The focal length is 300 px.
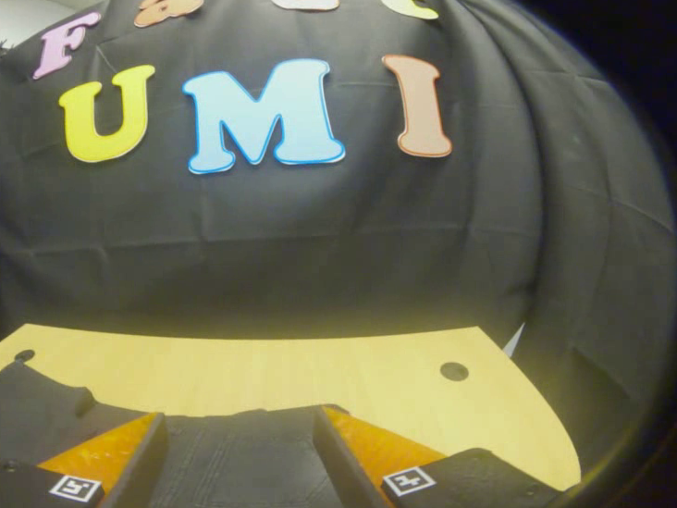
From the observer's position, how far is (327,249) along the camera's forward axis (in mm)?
782

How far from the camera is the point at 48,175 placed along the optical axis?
26.05 inches

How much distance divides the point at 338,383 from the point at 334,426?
0.38 meters

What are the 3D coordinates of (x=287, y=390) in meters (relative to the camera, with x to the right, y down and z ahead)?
(-0.072, 0.253, 0.442)

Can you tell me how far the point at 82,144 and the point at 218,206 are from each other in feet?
1.97

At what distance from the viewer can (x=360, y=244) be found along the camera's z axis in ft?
2.58

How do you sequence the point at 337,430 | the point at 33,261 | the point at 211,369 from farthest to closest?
the point at 33,261 → the point at 211,369 → the point at 337,430

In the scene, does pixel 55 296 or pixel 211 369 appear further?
pixel 55 296

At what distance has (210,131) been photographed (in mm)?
711

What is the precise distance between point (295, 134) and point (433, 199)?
0.41 m

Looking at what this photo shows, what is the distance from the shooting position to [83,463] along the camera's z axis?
0.162 ft

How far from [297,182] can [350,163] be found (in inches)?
5.95

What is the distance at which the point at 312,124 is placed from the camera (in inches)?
28.35

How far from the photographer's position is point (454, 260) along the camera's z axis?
2.647 ft

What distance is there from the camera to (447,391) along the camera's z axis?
1.475 feet

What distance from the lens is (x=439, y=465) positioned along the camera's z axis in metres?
0.07

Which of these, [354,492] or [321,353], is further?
[321,353]

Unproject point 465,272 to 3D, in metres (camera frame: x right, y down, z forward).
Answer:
(0.375, 0.049, 0.812)

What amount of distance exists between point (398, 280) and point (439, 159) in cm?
39.1

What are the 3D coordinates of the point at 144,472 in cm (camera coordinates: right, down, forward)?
(-6.5, 9.6, 6.6)

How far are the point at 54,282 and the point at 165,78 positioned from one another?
943 millimetres

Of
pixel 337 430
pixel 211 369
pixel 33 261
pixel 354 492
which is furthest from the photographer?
pixel 33 261

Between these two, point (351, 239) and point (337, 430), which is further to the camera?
point (351, 239)
